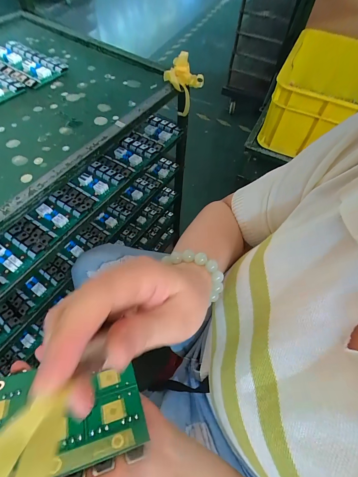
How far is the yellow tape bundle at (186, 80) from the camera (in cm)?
51.8
